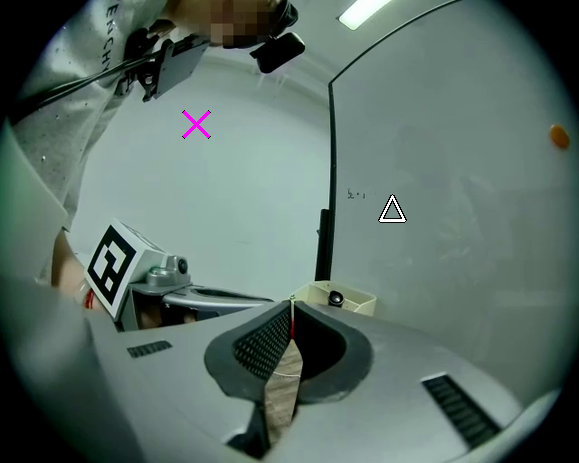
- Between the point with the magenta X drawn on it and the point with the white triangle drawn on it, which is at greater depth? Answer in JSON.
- {"answer": "point with the magenta X drawn on it"}
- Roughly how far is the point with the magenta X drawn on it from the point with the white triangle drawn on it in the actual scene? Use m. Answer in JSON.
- {"answer_m": 1.633}
